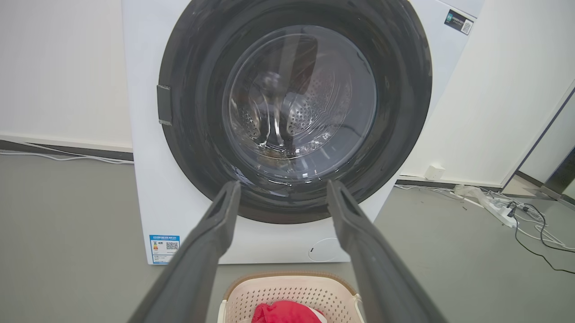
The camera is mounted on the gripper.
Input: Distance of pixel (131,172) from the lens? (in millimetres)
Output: 861 millimetres
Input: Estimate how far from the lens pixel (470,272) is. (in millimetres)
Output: 731 millimetres
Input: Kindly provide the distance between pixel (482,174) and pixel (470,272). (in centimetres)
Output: 93.0 centimetres
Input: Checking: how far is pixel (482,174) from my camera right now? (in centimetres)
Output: 136.5 centimetres
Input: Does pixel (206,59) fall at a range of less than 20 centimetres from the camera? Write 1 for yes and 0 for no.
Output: 0
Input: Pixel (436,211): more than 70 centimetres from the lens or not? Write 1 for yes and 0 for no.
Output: 1
